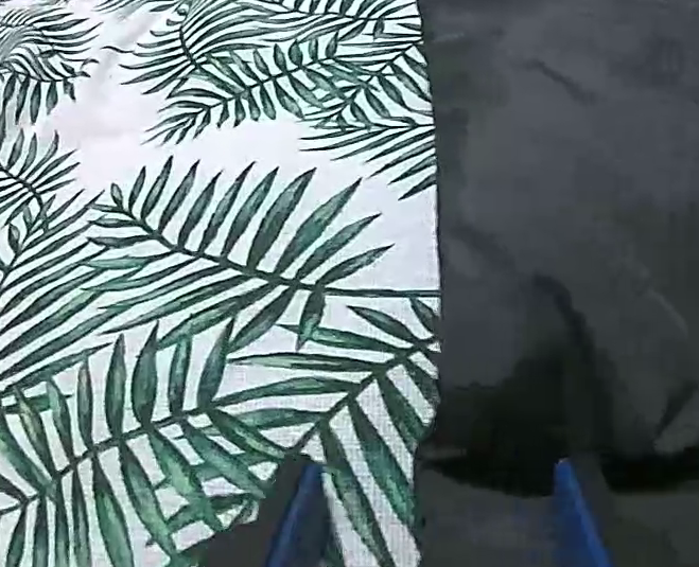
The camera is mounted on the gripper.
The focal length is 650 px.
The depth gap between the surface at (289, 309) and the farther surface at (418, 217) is 1 inch.
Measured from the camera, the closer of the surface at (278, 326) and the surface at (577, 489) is the surface at (577, 489).
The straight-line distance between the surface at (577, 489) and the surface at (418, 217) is 4 inches.
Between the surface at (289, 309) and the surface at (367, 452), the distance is 2 inches.
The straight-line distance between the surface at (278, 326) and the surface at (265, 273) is 1 inch.
